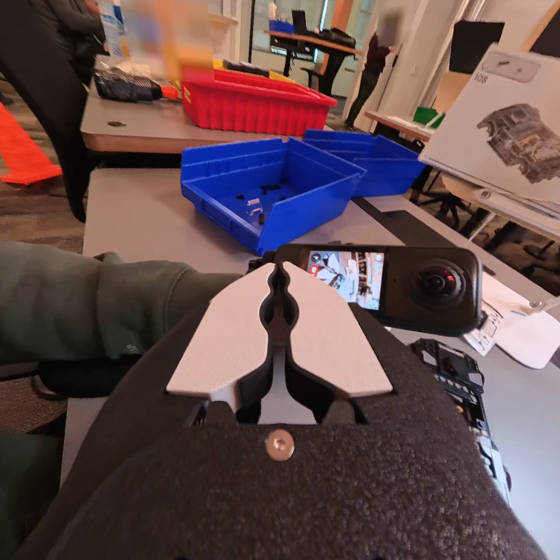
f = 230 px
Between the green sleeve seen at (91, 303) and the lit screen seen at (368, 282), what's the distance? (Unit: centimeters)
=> Roughly 21.2 cm in a straight line.
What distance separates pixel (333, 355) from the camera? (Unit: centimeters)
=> Depth: 7.4 cm.
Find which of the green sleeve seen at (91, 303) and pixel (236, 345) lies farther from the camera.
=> The green sleeve seen at (91, 303) is further.
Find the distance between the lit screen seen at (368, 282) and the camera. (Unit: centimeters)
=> The lit screen seen at (368, 282) sits about 12.8 cm away.
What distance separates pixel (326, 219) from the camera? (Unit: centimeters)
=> 48.9 cm from the camera.
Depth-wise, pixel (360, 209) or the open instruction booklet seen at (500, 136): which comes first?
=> It's the open instruction booklet seen at (500, 136).
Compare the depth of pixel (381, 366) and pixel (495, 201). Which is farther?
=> That would be pixel (495, 201).
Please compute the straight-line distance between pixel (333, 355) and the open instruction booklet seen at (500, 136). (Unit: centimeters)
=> It comes to 38.4 cm.
